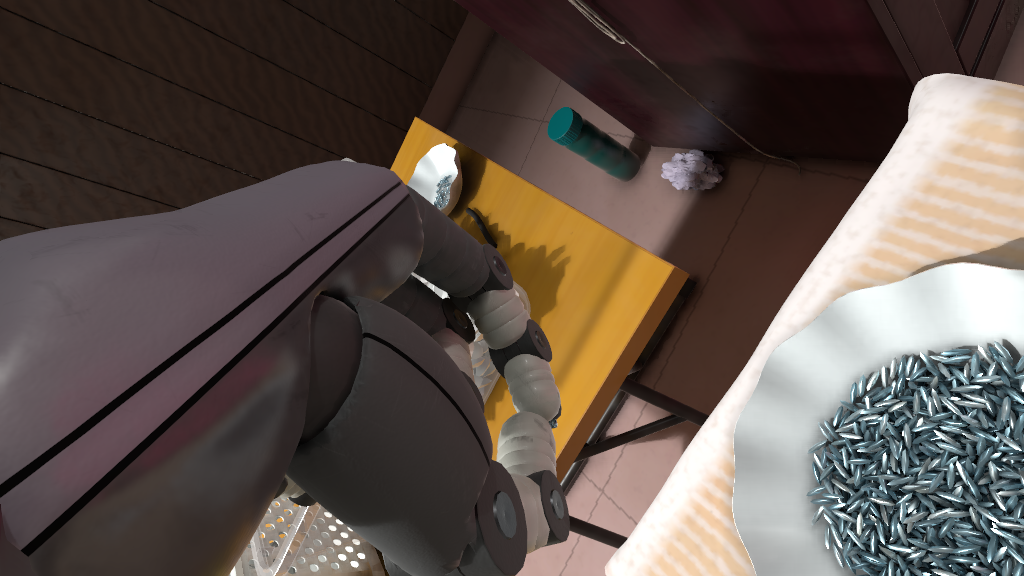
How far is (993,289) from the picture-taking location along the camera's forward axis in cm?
19.6

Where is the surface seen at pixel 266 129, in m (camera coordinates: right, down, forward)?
(-0.644, -0.416, 1.436)

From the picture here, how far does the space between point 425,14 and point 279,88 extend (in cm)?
44.3

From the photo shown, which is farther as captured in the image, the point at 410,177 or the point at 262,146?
the point at 262,146

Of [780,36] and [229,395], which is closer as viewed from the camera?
[229,395]

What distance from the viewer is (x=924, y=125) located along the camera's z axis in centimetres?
24.5

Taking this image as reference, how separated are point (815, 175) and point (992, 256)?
0.663m

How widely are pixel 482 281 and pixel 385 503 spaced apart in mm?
82

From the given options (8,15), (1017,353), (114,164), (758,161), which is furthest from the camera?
(114,164)

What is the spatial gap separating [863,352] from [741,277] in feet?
2.167

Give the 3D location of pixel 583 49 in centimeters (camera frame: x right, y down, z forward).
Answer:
(9.8, -32.6, 74.9)

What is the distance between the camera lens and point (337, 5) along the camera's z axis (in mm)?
1390

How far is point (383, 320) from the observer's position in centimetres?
8.1

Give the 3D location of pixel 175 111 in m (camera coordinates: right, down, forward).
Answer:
(-0.811, -0.426, 1.320)

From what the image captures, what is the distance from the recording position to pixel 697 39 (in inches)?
24.16

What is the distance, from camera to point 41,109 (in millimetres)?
1197

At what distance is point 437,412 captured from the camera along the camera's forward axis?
0.082 meters

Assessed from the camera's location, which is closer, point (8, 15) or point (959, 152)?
point (959, 152)

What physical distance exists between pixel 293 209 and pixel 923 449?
0.237 meters

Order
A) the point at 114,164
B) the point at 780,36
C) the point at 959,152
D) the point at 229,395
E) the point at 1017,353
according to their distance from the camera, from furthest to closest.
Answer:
the point at 114,164 > the point at 780,36 > the point at 959,152 > the point at 1017,353 > the point at 229,395

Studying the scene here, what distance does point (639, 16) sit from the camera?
0.612 m

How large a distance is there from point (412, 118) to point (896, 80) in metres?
1.299

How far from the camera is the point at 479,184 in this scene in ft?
1.683
